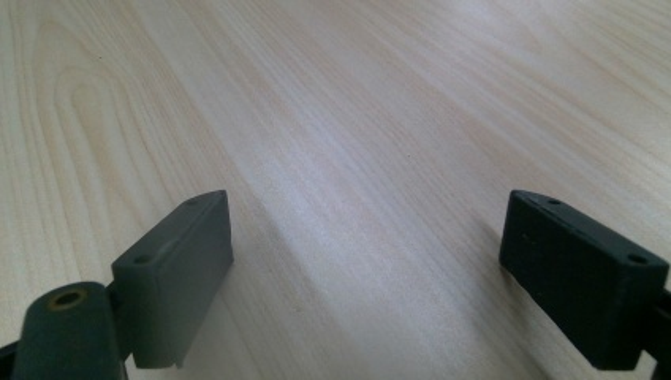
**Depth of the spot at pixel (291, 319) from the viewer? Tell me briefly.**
Around 96 millimeters.

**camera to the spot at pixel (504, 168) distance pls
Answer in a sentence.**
It's 119 millimeters away.

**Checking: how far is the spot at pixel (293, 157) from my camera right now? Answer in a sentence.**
It's roughly 122 millimeters from the lens.

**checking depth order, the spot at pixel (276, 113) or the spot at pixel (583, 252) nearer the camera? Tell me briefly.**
Going with the spot at pixel (583, 252).

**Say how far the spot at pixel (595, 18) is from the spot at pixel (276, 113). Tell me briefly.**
152 millimeters

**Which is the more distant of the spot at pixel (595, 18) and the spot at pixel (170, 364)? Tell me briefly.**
The spot at pixel (595, 18).

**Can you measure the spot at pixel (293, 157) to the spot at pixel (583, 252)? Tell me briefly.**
About 87 millimeters.

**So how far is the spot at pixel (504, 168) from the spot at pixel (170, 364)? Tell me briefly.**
Somewhere around 112 millimeters.

